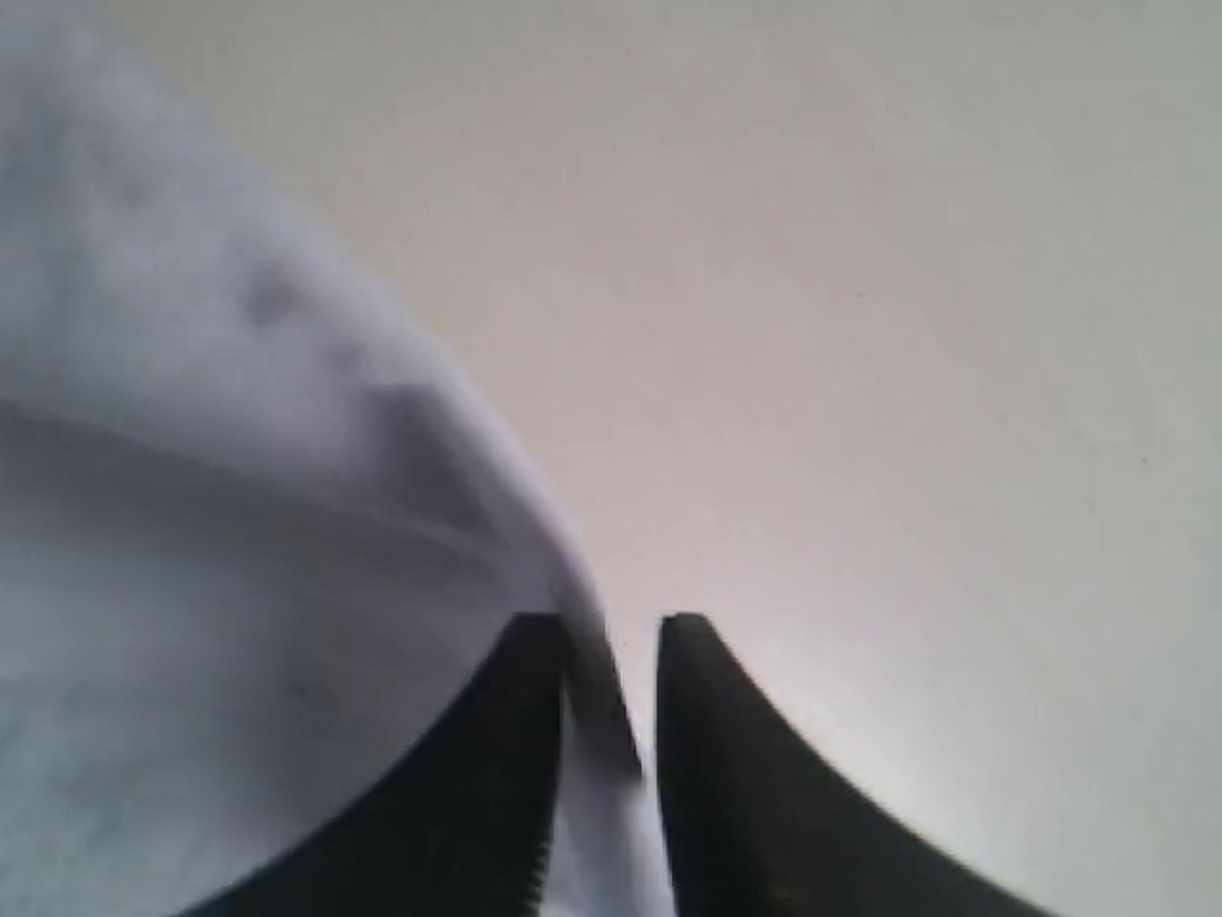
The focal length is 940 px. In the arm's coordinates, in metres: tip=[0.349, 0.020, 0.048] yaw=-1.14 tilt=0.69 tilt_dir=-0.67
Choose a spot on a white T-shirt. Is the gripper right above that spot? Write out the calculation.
White T-shirt: at (210, 572)
Where the gripper would land: (366, 564)
Error right in the image ≈ -0.028 m
Error up in the image ≈ 0.002 m
Image right, in the arm's axes = (cos(yaw), sin(yaw)) = (cos(-1.14), sin(-1.14)) = (0.418, -0.909)
Image up, in the arm's axes = (-sin(yaw), cos(yaw)) = (0.909, 0.418)
Move = error right × image right + error up × image up = -0.028 × (0.418, -0.909) + 0.002 × (0.909, 0.418) = (-0.010, 0.026) m
Target = tip + move = (0.349, 0.020) + (-0.010, 0.026) = (0.339, 0.046) m
Length of the move = √((-0.010)² + 0.026²) = 0.028 m
Lined up (within 0.02 m)? 0.028 ≥ 0.02, so no
